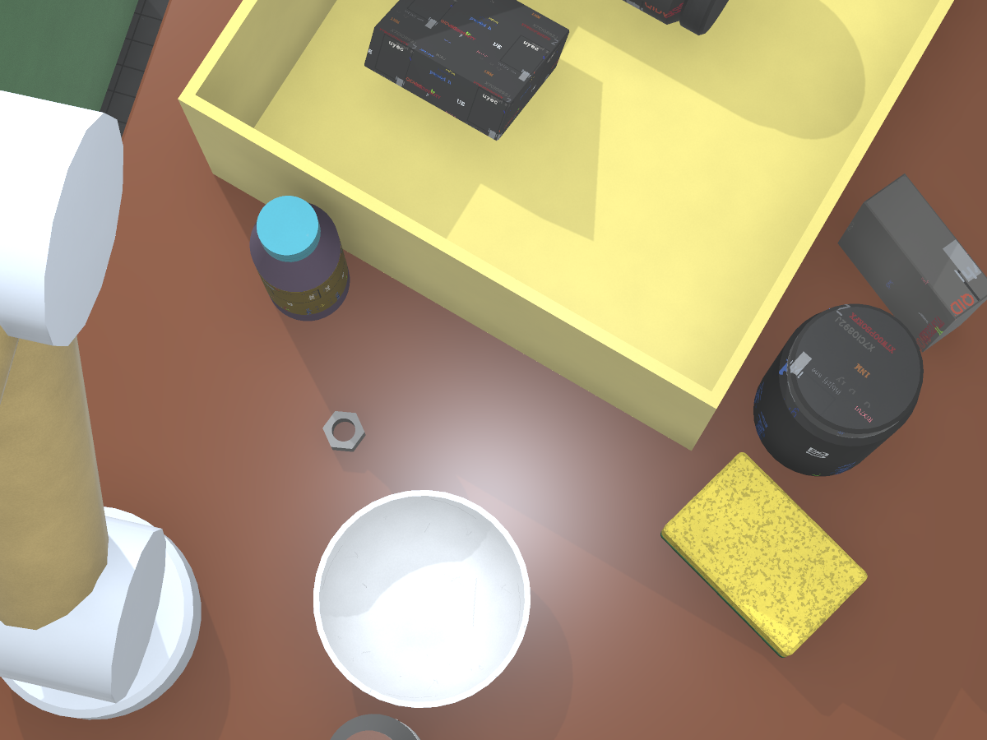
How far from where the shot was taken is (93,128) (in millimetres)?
644

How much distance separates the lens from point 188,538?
1025 millimetres

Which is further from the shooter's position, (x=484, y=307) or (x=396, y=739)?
(x=484, y=307)

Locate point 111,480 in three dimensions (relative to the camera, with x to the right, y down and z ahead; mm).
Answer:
(-202, 58, 1032)

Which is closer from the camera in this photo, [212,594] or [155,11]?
[212,594]

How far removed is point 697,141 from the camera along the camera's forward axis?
106.6 centimetres

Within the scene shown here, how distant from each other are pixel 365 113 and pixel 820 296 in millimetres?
267

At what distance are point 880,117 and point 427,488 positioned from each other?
11.85 inches

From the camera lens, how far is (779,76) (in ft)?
3.52

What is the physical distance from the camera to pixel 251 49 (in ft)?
3.25

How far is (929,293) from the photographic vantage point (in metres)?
0.98

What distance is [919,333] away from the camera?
103.0 cm

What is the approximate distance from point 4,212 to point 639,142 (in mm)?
508

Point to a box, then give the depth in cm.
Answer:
(914, 262), 97.4 cm

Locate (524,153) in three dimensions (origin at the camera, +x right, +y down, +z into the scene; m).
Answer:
(0.017, -0.118, 1.065)

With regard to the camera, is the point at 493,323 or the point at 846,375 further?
the point at 493,323

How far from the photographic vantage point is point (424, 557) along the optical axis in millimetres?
1019

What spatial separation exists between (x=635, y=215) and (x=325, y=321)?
0.581 feet

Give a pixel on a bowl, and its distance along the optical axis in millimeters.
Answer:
(421,598), 1014 millimeters
